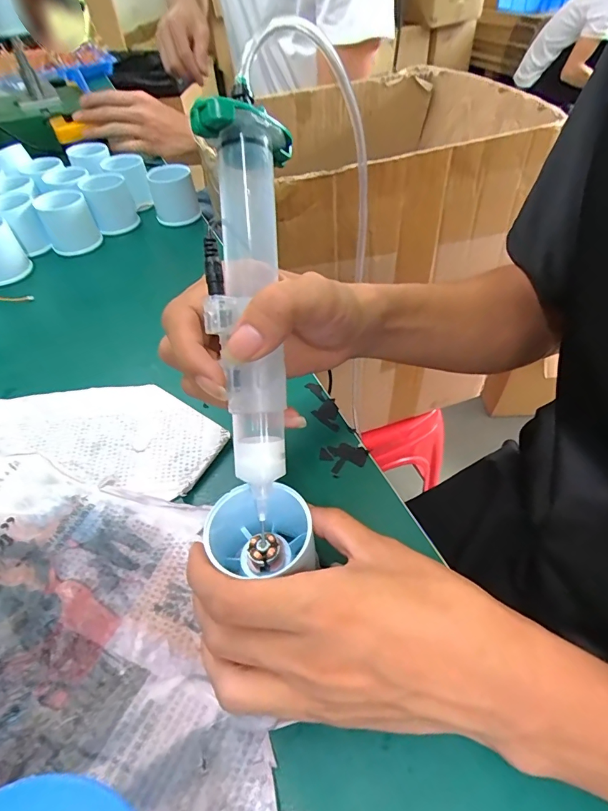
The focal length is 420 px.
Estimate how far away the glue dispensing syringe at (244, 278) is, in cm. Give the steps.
Edge pixels: (231, 98), (263, 526)
Actual span ~ 19.8 cm
Span in pixels = sqrt((263 - 231)**2 + (526 - 98)**2) = 429 px
Depth = focal length * actual span / span in pixels = 420 * 19.8 / 429 = 19.4 cm
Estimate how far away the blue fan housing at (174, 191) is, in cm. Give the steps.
Edge pixels: (165, 164), (180, 227)
Actual span ~ 7.9 cm
Span in pixels = sqrt((180 - 165)**2 + (227 - 164)**2) = 65 px
Depth = focal length * actual span / span in pixels = 420 * 7.9 / 65 = 51.0 cm
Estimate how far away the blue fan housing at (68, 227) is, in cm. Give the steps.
Edge pixels: (55, 190), (84, 255)
Actual span ~ 8.1 cm
Span in pixels = sqrt((84 - 55)**2 + (255 - 190)**2) = 71 px
Depth = focal length * actual span / span in pixels = 420 * 8.1 / 71 = 47.9 cm
